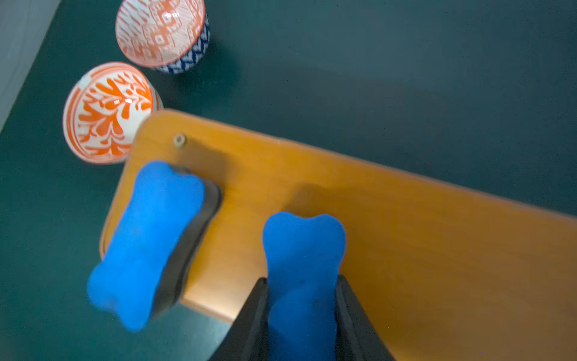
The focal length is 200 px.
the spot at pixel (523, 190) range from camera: 22.9 centimetres
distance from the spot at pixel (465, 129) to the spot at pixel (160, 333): 44.2 centimetres
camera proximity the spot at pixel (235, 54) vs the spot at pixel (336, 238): The spot at pixel (336, 238)
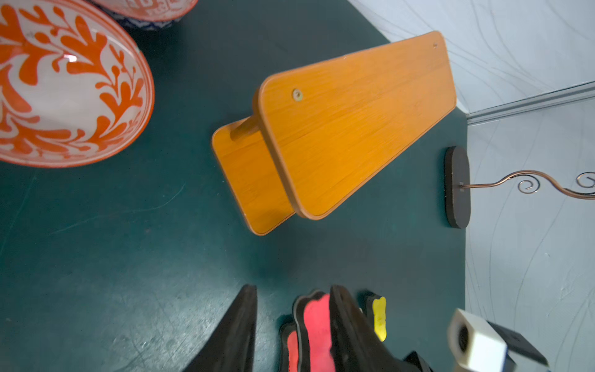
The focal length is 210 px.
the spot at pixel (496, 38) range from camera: 44.6 centimetres
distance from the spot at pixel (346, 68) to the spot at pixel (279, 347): 32.2 centimetres
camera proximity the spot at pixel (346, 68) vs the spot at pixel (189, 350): The spot at pixel (346, 68)
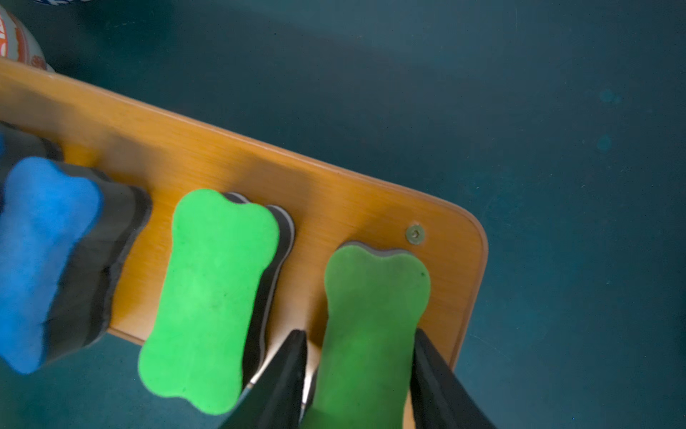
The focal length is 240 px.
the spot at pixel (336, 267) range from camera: 8.5 centimetres
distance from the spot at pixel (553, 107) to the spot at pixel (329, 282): 29.2 centimetres
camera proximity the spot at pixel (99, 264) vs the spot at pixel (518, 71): The spot at pixel (99, 264)
